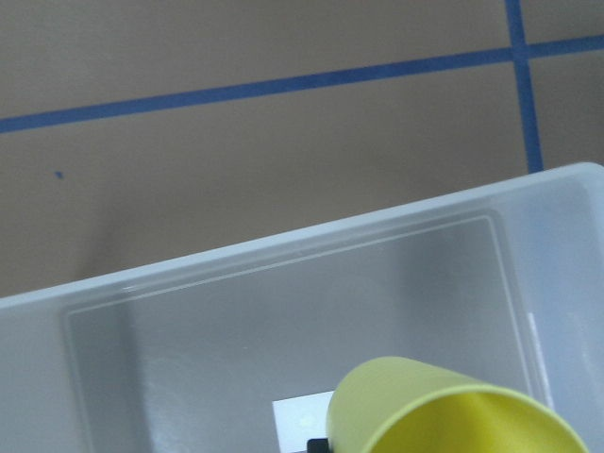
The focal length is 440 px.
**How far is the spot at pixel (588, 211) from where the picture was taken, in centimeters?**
27.9 cm.

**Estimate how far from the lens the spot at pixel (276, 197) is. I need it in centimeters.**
27.8 cm.

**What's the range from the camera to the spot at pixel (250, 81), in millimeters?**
279 mm.

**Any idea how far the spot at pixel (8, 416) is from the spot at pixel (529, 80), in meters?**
0.391 m.

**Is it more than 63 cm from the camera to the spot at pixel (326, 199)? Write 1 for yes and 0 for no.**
0

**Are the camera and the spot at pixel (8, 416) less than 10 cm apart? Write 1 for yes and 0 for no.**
0

